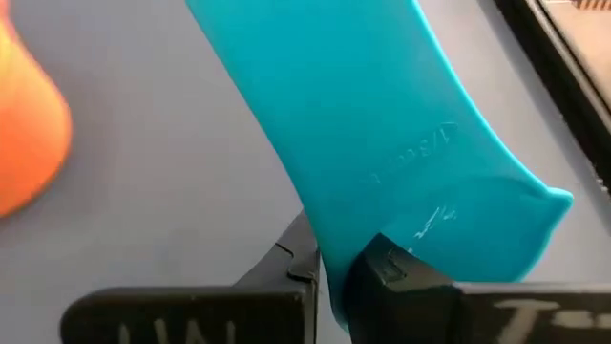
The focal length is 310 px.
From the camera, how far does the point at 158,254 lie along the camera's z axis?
0.142 meters

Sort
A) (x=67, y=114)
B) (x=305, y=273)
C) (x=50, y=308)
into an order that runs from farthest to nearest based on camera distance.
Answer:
(x=67, y=114) > (x=50, y=308) > (x=305, y=273)

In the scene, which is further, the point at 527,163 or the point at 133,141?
the point at 527,163

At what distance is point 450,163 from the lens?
85 mm

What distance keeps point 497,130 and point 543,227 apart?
0.500ft

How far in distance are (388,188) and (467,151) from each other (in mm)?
25

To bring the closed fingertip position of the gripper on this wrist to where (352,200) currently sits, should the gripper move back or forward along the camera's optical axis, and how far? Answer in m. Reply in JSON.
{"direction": "back", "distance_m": 0.028}

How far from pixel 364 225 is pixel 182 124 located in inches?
5.11

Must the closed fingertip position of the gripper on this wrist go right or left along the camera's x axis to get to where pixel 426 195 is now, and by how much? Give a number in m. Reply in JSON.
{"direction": "right", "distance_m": 0.024}

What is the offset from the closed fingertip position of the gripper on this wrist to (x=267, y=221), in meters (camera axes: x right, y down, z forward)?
(-0.029, 0.007, 0.052)

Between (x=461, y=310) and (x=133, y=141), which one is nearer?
(x=461, y=310)

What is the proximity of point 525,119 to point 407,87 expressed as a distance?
0.212m

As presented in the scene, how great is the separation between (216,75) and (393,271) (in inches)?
6.66

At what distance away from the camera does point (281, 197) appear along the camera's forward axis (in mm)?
168

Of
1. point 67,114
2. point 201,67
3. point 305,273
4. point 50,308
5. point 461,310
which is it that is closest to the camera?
point 461,310

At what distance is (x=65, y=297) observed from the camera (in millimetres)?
127

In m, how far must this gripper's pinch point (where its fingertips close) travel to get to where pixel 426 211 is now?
0.034

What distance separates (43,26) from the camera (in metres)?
0.179

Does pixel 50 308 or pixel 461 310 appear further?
pixel 50 308

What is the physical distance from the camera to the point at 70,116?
0.524 feet

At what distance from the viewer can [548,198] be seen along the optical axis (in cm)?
9.2

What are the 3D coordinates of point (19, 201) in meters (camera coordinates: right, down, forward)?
(-0.111, 0.011, 0.120)

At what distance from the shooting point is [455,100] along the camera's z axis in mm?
82

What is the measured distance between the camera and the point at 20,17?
178 mm

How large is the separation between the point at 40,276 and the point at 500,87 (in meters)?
0.313

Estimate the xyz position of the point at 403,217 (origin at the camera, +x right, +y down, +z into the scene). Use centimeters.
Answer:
(2.8, 1.2, 8.5)

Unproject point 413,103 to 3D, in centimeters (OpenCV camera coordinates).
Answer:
(2.9, -1.8, 8.0)
